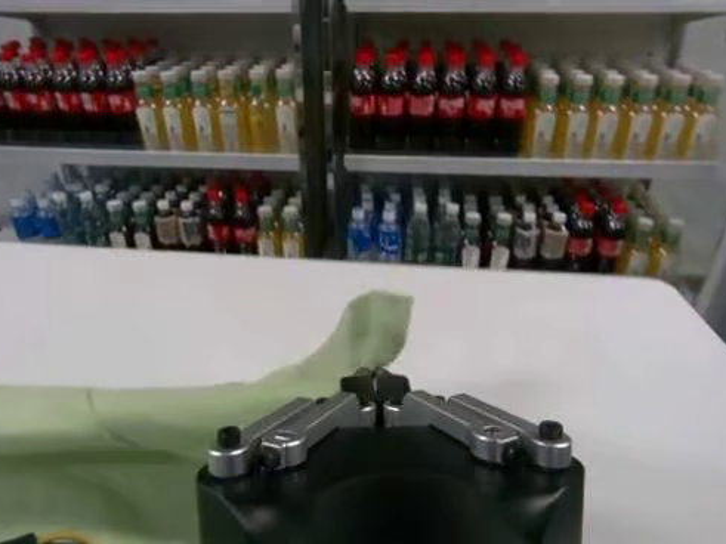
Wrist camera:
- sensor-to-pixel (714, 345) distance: 42.1 cm
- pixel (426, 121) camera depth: 119.3 cm
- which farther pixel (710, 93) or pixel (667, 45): pixel (667, 45)
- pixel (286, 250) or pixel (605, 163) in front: pixel (605, 163)
